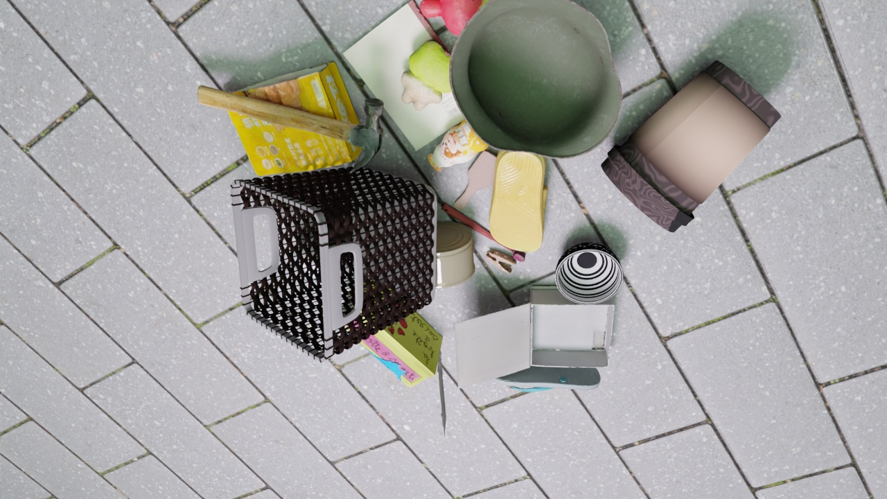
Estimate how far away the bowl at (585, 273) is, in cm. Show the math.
Endpoints: (555, 273), (622, 273)
Actual size ≈ 12.5 cm
Apparent size = 622 - 555 = 67 px
Focal length ≈ 640 px
Depth = focal length * actual size / apparent size = 640 * 12.5 / 67 = 119.4 cm
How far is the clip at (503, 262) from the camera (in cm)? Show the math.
Endpoints: (487, 251), (513, 266)
Actual size ≈ 5.6 cm
Apparent size = sqrt((513 - 487)^2 + (266 - 251)^2) = 30 px
Depth = focal length * actual size / apparent size = 640 * 5.6 / 30 = 119.5 cm
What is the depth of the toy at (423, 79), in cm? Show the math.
Endpoints: (425, 41), (424, 107)
Actual size ≈ 10.8 cm
Apparent size = sqrt((425 - 424)^2 + (107 - 41)^2) = 66 px
Depth = focal length * actual size / apparent size = 640 * 10.8 / 66 = 104.7 cm
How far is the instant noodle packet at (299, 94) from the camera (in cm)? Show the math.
Endpoints: (240, 140), (354, 109)
Actual size ≈ 20.8 cm
Apparent size = sqrt((354 - 240)^2 + (140 - 109)^2) = 118 px
Depth = focal length * actual size / apparent size = 640 * 20.8 / 118 = 112.8 cm
